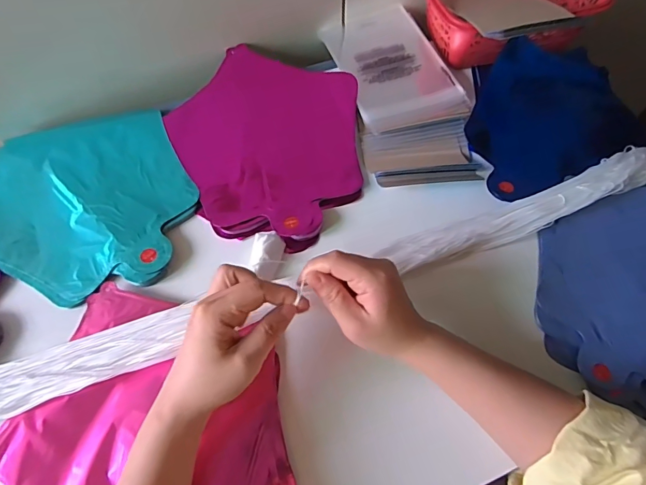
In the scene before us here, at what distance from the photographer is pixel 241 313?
0.293m

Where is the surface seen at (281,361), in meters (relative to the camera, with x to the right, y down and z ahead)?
(-0.038, 0.111, 0.387)

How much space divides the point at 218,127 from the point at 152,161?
0.082 m

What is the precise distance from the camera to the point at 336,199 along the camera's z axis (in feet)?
1.505

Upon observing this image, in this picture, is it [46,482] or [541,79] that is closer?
[46,482]

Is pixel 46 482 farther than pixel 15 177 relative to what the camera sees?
No

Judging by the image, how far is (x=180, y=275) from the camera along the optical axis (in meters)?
0.422

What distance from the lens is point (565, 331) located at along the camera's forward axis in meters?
0.392

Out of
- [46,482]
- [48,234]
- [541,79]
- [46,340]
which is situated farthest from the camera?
[541,79]

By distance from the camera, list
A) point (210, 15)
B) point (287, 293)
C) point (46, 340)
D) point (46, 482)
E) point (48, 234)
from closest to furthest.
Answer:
point (287, 293) < point (46, 482) < point (46, 340) < point (48, 234) < point (210, 15)

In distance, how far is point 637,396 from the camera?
0.369 m

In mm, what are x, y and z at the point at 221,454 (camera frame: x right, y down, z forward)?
(-86, 180, 358)

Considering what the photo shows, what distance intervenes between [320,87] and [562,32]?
310 mm

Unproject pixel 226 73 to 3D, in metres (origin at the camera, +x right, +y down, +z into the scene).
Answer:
(-0.119, -0.209, 0.523)

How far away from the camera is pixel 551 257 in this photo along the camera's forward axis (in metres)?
0.426

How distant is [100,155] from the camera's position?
480 mm

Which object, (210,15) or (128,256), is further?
(210,15)

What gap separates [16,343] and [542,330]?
0.497 meters

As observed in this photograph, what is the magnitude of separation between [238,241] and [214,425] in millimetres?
176

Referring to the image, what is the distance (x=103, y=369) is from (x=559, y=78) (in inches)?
23.65

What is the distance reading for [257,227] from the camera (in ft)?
1.425

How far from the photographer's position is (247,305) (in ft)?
0.967

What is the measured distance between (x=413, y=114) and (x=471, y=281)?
0.684ft
